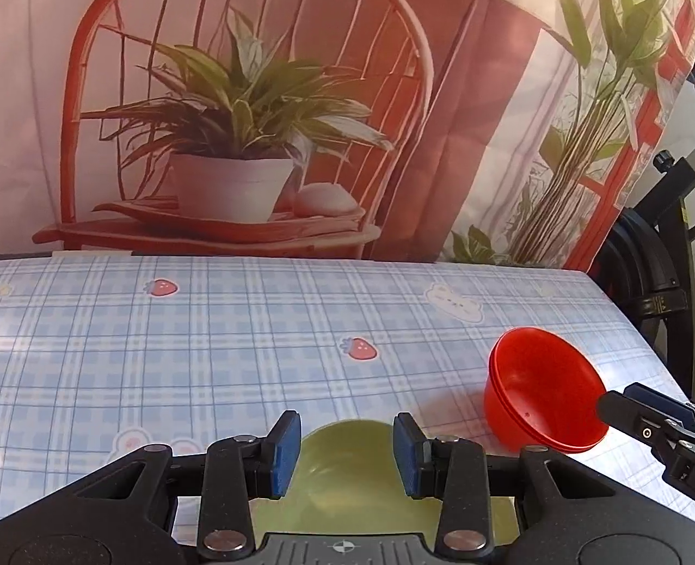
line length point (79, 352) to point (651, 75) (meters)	0.852
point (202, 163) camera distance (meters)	0.422
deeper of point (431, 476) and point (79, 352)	point (79, 352)
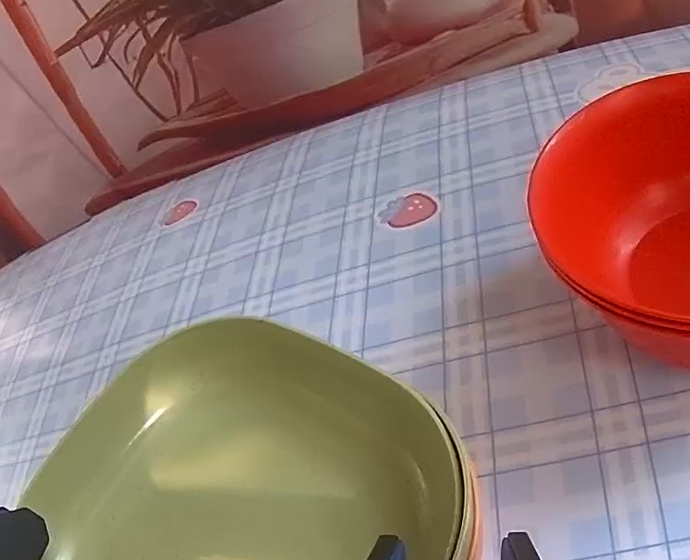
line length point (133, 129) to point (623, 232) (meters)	0.464
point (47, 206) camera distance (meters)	0.619
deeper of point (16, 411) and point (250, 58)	point (250, 58)
